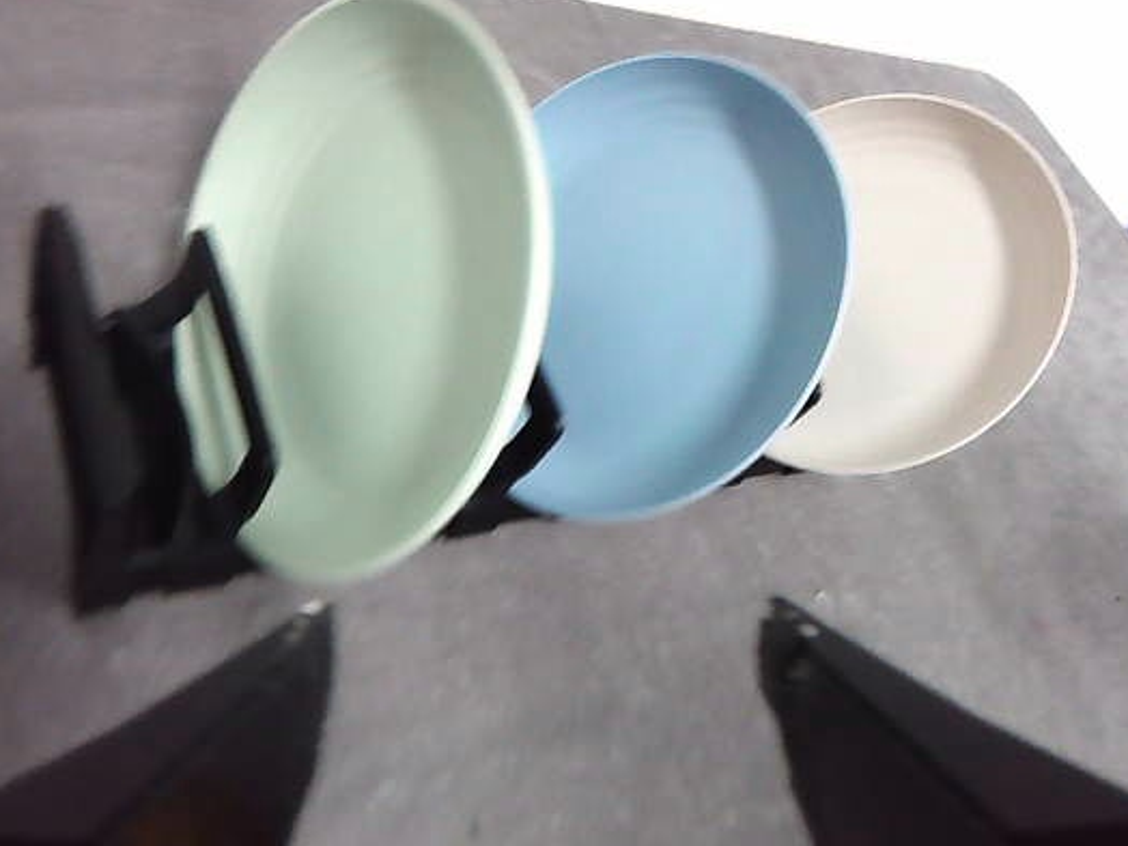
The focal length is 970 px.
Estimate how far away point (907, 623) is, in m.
0.52
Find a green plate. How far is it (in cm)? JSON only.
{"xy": [373, 196], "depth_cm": 36.5}
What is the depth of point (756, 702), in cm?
44.9
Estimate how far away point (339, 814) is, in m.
0.35
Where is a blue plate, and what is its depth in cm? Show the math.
Location: (698, 203)
Edges: (672, 504), (700, 57)
Size in the image = √((700 − 672)² + (504 − 57)²) = 448 px
Actual size ≈ 19.0 cm
Distance = focal length × actual size / size in the image = 970 × 19.0 / 448 = 41.1 cm
